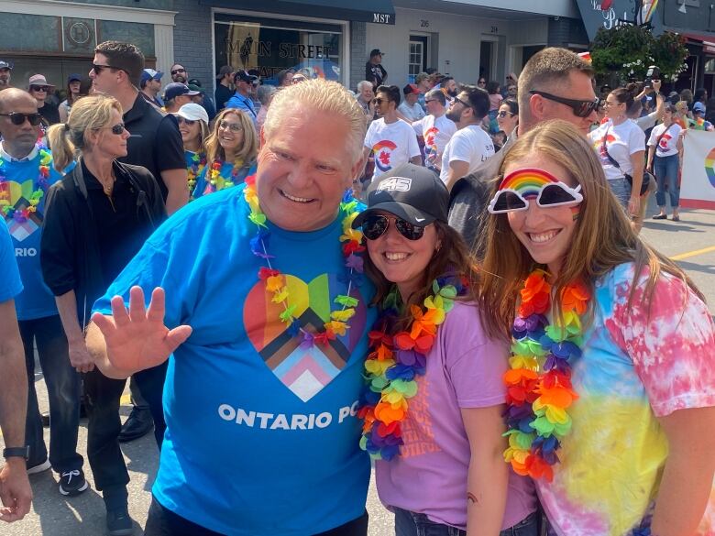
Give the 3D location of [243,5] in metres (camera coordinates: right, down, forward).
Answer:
(-2.15, -4.95, 13.20)

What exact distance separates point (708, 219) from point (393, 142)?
249 inches

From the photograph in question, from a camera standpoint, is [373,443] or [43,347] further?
[43,347]

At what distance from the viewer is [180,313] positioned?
181cm

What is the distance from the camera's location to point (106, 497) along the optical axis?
3.32 metres

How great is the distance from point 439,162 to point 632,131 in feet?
8.56

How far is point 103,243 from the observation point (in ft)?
11.1

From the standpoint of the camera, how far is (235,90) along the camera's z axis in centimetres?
1270

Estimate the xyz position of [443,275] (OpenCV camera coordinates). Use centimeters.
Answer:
(23, 2, 192)

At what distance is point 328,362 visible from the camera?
6.15 feet

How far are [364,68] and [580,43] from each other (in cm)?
869

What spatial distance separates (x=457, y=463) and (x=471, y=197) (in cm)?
115

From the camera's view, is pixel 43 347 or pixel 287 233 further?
pixel 43 347

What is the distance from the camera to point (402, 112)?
13703mm

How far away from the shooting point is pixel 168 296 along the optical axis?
1804 mm

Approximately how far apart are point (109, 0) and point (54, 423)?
1012cm

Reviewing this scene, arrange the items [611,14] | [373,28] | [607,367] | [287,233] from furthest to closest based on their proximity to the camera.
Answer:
[611,14] > [373,28] > [287,233] > [607,367]

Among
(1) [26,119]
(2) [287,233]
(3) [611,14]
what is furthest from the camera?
(3) [611,14]

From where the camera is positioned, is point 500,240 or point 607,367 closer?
point 607,367

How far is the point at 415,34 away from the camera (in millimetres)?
19297

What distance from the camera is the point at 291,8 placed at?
14.0m

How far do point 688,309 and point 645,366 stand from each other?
0.16m

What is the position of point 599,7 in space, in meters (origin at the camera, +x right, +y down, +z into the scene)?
(7.19, -7.73, 20.83)
